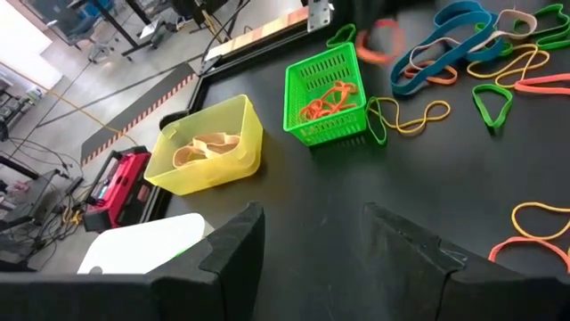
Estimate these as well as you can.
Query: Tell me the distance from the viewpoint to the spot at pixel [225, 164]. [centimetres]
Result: 43 centimeters.
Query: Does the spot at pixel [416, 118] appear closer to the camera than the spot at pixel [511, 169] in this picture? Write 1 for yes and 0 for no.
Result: 0
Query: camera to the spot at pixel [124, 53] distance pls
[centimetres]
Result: 402 centimeters.
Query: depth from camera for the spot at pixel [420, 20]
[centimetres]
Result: 49 centimeters.
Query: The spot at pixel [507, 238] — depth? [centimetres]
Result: 25 centimeters.
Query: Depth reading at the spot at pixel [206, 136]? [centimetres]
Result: 51 centimeters.
